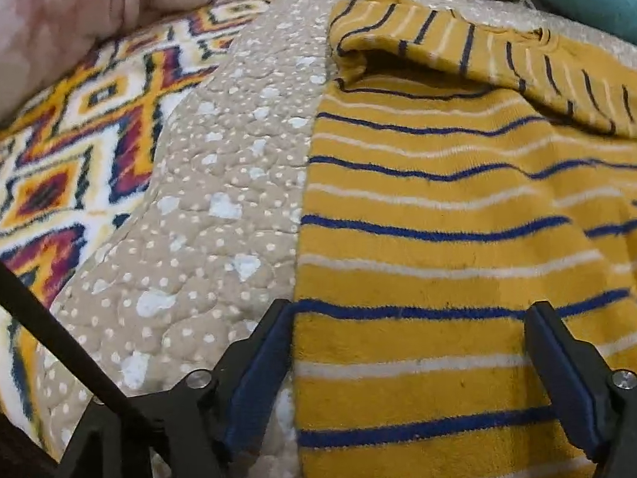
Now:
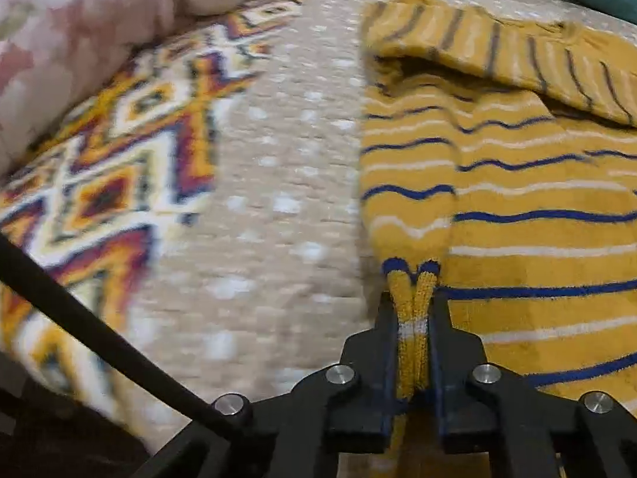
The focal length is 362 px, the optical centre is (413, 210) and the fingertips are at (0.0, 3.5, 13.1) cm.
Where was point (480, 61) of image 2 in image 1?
[454, 57]
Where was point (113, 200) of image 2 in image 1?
[51, 196]
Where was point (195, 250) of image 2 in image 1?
[121, 257]
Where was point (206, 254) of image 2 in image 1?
[132, 262]
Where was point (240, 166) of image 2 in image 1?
[181, 164]
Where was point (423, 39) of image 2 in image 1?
[393, 33]
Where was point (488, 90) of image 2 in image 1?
[460, 93]
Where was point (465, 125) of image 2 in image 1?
[434, 125]
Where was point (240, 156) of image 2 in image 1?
[183, 154]
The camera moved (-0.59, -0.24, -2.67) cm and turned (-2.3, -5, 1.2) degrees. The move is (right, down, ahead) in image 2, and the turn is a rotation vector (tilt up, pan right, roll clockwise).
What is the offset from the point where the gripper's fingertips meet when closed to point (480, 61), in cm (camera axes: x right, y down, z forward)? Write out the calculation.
Same point in image 1: (454, 57)
Lens distortion: too large to triangulate
Depth ≈ 26.0 cm
Right of the camera ≈ 5.2 cm
Down from the camera ≈ -11.5 cm
From the fingertips = (right, down, depth) - fingertips = (5.2, -11.5, 26.0) - (0.0, 3.5, 13.1) = (5.2, -15.0, 12.9) cm
Between the fingers? no
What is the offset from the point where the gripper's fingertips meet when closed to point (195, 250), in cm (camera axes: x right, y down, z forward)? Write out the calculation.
Same point in image 1: (121, 257)
Lens distortion: too large to triangulate
Depth ≈ 14.6 cm
Right of the camera ≈ -10.1 cm
Down from the camera ≈ 1.9 cm
From the fingertips = (right, down, depth) - fingertips = (-10.1, 1.9, 14.6) - (0.0, 3.5, 13.1) = (-10.1, -1.6, 1.5) cm
Between the fingers? no
